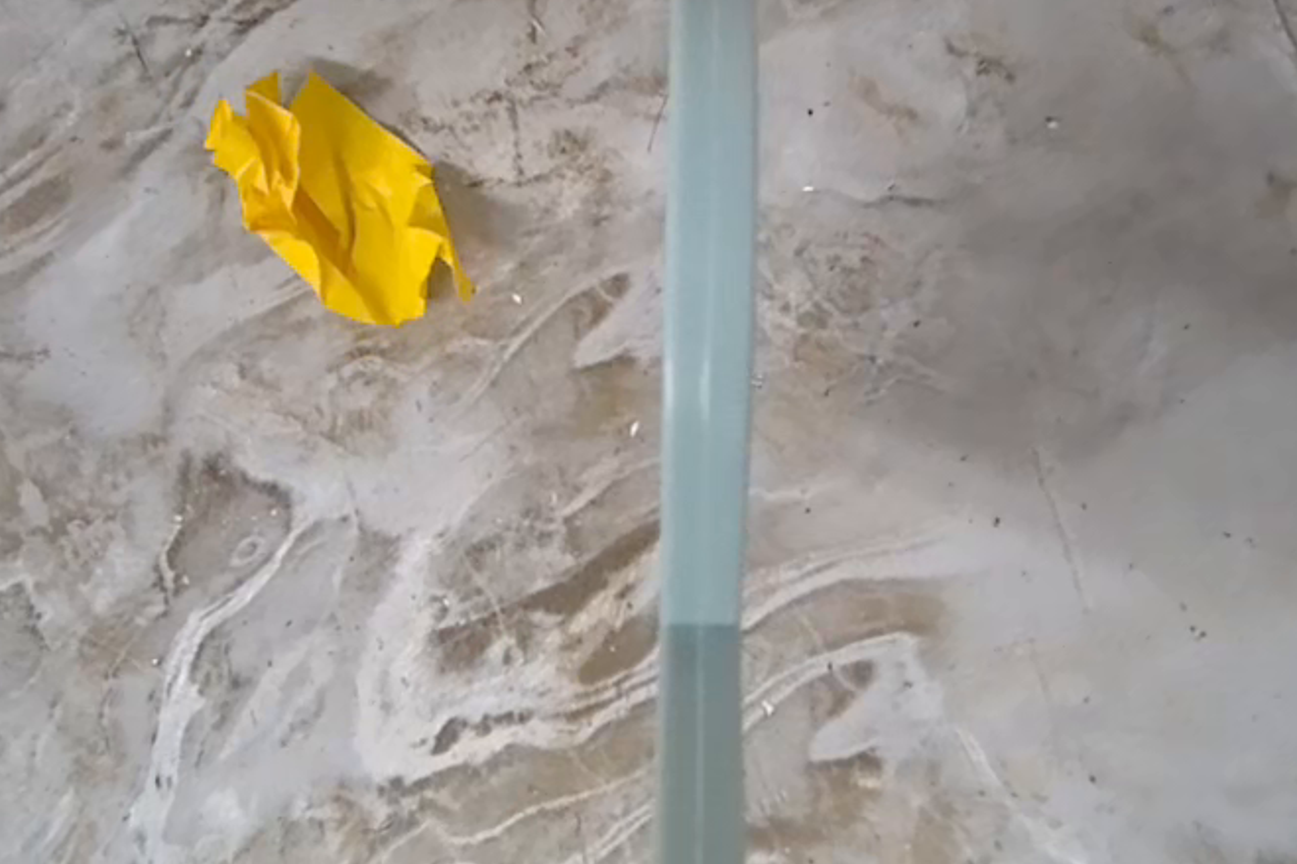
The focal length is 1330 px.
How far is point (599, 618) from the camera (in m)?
0.28
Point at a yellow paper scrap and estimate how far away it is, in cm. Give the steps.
Location: (335, 185)
Edge pixels: (242, 99), (428, 281)
Size in the image = √((428 - 242)² + (281 - 99)²) = 260 px
Physical size ≈ 6.1 cm
Distance from the camera = focal length · physical size / size in the image = 1330 · 6.1 / 260 = 31.2 cm
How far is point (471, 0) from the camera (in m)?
0.31
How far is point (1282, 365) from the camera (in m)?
0.25
